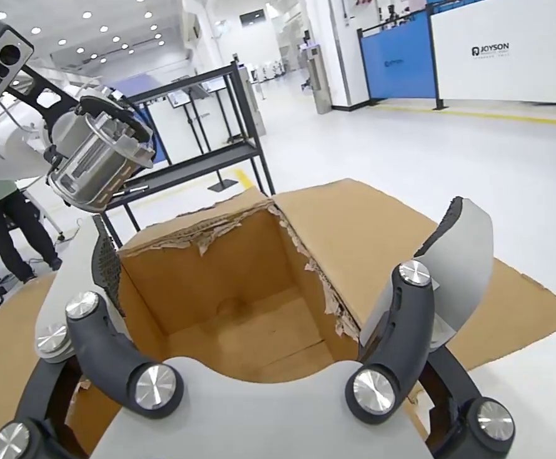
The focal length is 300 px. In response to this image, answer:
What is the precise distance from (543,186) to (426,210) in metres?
0.653

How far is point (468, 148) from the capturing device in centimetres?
226.6

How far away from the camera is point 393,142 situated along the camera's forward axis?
2.797 metres

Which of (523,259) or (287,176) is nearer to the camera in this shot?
(523,259)

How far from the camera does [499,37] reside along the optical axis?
7.985ft

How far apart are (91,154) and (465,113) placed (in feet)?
11.509

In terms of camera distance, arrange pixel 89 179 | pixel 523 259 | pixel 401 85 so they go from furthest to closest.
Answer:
pixel 401 85, pixel 523 259, pixel 89 179

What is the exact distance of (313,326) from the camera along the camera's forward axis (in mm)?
419

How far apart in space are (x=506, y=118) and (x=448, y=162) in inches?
39.97

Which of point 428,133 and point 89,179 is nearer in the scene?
point 89,179

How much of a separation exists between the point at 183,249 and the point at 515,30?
129.88 inches

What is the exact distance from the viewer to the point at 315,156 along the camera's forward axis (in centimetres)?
304.0

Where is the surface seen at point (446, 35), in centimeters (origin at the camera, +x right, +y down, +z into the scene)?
(175.5, -201.5, 292.3)

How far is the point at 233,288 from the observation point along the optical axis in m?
0.469

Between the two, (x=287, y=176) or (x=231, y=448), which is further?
(x=287, y=176)

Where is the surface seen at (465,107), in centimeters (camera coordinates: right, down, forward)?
(197.3, -127.3, 308.7)

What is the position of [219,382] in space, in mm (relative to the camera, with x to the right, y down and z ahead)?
(-13, 32, 67)

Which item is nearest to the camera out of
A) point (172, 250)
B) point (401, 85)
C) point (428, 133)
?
point (172, 250)

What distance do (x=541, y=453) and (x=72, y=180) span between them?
1.531ft

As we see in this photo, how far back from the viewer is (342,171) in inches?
100.70

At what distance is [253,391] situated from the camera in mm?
65

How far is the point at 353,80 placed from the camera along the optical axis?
4.097 meters

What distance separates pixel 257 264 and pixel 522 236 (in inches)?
57.38
